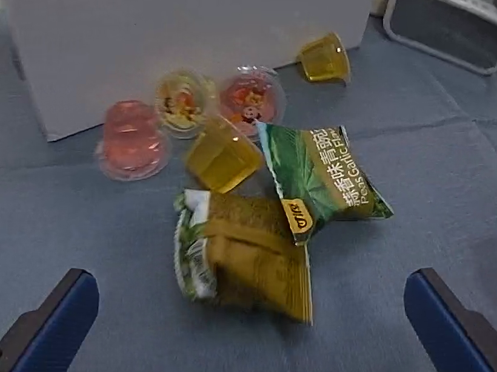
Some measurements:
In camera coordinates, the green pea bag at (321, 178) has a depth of 0.190 m.
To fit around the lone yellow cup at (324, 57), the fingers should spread 0.038 m.
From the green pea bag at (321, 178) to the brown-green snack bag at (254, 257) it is 0.057 m.
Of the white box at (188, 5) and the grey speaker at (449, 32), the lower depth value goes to the white box.
